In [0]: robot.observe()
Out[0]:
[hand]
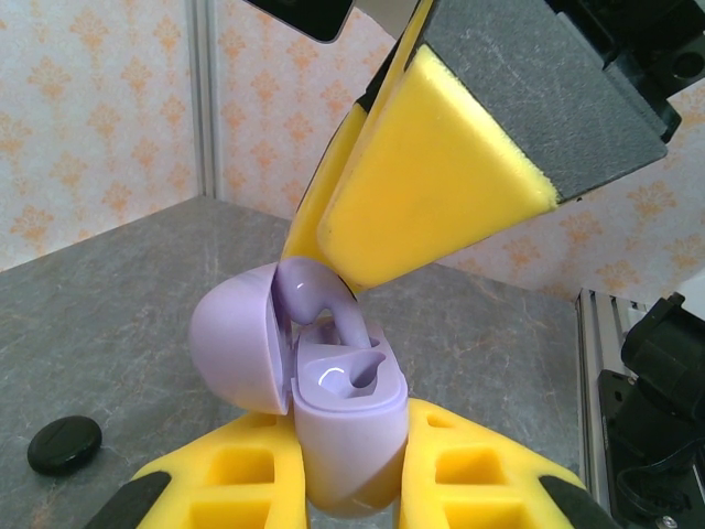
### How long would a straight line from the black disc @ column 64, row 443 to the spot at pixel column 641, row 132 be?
approximately 40.5 cm

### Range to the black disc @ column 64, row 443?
approximately 33.1 cm

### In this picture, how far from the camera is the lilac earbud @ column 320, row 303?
approximately 9.1 cm

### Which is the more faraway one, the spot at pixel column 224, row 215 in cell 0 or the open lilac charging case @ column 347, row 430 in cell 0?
the spot at pixel column 224, row 215 in cell 0

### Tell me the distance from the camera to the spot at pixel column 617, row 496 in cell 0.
approximately 35.7 cm

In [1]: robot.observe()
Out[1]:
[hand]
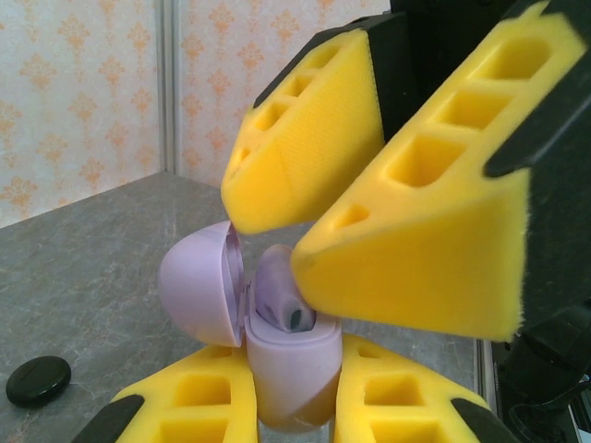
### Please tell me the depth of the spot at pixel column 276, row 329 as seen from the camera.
approximately 7.1 cm

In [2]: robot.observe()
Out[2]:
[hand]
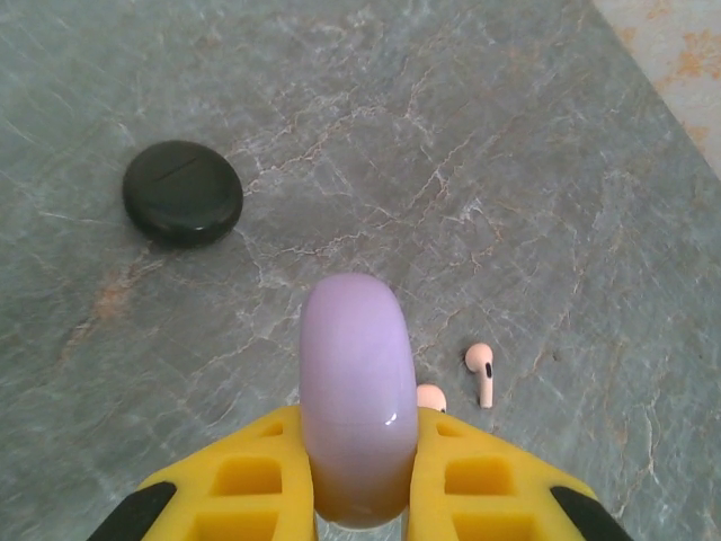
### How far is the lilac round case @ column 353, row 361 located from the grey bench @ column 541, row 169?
approximately 30.8 cm

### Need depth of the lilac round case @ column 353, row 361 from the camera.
approximately 7.0 cm

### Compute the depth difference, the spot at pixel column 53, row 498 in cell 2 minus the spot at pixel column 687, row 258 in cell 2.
approximately -22.6 cm

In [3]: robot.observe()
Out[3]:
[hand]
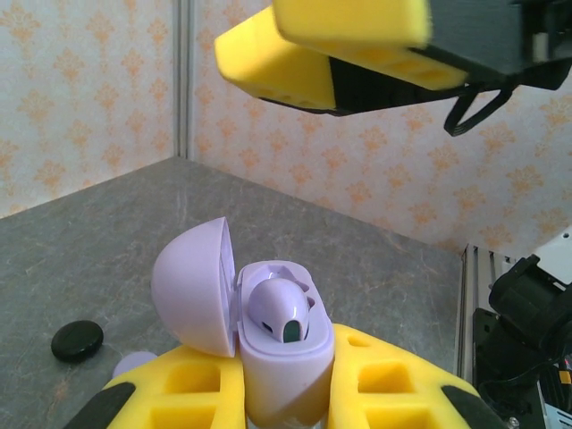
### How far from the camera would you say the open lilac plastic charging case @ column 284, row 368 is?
approximately 6.5 cm

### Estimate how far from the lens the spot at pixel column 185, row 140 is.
approximately 92.1 cm

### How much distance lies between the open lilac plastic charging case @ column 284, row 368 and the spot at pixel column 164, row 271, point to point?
approximately 3.0 cm

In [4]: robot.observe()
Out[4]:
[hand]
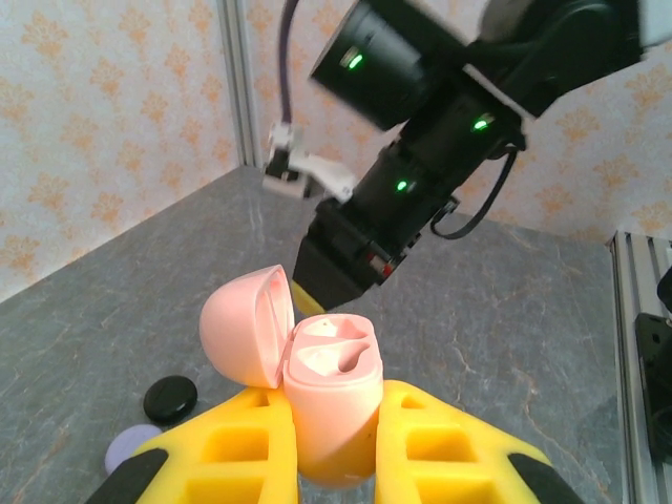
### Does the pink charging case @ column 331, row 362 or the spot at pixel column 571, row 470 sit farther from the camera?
the spot at pixel column 571, row 470

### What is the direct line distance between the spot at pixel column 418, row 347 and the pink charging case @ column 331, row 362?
approximately 40.0 cm

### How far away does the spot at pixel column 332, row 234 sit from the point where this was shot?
approximately 29.2 cm

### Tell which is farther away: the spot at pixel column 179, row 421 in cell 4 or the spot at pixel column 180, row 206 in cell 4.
the spot at pixel column 180, row 206 in cell 4

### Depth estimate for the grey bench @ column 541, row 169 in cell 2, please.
approximately 33.0 cm

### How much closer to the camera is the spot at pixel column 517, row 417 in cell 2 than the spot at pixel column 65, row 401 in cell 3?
9.7 cm

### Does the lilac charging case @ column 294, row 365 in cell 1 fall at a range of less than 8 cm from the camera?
yes

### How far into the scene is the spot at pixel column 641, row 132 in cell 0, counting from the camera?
approximately 7.9 cm

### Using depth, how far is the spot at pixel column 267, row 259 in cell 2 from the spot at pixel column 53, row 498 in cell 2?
approximately 11.9 cm

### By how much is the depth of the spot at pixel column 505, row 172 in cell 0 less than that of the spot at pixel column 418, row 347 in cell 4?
39.5 cm

